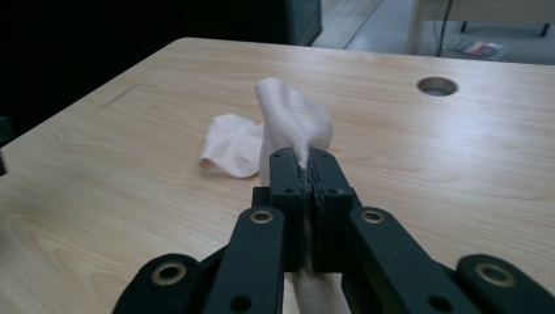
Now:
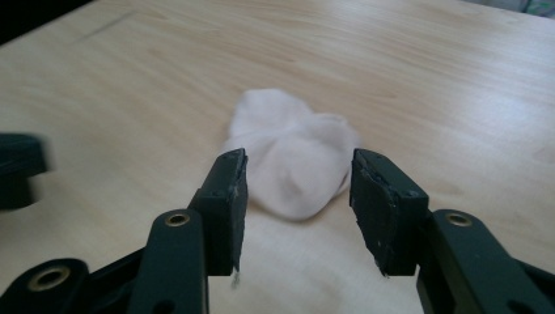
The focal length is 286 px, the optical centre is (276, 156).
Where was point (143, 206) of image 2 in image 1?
[159, 188]
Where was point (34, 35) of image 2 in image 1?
[69, 110]
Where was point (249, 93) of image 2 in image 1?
[215, 118]
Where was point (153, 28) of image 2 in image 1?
[151, 93]
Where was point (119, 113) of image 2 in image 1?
[136, 144]
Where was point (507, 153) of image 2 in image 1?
[366, 128]
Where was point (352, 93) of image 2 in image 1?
hidden
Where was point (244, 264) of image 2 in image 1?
[220, 203]
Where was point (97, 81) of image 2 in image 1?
[118, 130]
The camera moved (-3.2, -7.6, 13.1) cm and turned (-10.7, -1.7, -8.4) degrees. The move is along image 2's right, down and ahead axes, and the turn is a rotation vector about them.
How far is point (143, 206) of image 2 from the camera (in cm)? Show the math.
In image 1: (159, 188)
Lens distortion: small
Corrected for the turn = (159, 188) rotated by (10.7, 1.7, 8.4) degrees = (169, 118)
Parallax in y = 118 − 206 = -88 px
Pixels from centre = 118 − 156 = -38 px
Depth = (focal length × move down − pixels from centre × move ahead) ÷ parallax = (286 × (-7.6) − (-38) × 13.1) ÷ (-88) = (-2173.6 − (-497.8)) ÷ (-88) = -1675.8 ÷ (-88) = 19.0 cm
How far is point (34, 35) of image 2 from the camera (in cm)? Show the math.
In image 1: (69, 110)
Lens distortion: small
Corrected for the turn = (69, 110) rotated by (10.7, 1.7, 8.4) degrees = (83, 24)
Parallax in x = 83 − 34 = 49 px
Pixels from centre = 83 − 276 = -193 px
Depth = (focal length × move right − pixels from centre × move ahead) ÷ parallax = (286 × (-3.2) − (-193) × 13.1) ÷ 49 = (-915.2 − (-2528.3)) ÷ 49 = 1613.1 ÷ 49 = 32.9 cm
